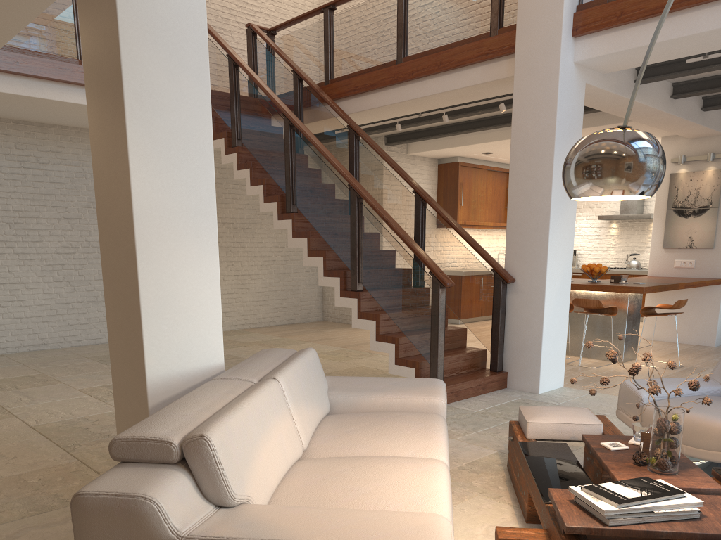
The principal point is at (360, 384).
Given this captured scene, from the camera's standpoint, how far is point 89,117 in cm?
308

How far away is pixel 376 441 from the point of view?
296 centimetres

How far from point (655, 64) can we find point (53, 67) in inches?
237

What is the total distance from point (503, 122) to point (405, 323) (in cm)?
421

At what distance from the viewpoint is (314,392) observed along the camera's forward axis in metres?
3.33

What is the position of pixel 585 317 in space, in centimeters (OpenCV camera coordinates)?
(266, -79, 725)

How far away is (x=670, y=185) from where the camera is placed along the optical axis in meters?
8.44

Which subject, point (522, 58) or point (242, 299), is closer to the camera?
point (522, 58)

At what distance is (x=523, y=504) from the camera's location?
312 centimetres

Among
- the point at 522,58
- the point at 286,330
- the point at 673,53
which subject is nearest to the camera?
the point at 673,53

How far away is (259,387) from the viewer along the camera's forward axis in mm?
2594

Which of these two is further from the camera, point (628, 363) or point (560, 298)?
point (628, 363)

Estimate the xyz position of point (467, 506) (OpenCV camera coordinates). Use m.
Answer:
(0.56, 0.64, 3.23)

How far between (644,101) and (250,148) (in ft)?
13.6

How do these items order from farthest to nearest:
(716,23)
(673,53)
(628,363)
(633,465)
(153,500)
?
(628,363) > (673,53) > (716,23) > (633,465) > (153,500)

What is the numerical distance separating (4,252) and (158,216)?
19.3ft

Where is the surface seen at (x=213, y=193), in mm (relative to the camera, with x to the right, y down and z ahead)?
(-751, -977, 3142)

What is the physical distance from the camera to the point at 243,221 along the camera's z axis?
9892 millimetres

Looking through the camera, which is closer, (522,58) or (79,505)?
(79,505)

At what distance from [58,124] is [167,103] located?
19.7 ft

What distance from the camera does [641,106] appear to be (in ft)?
20.7

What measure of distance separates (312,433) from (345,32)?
5916 mm

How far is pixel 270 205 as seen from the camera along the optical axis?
661 cm
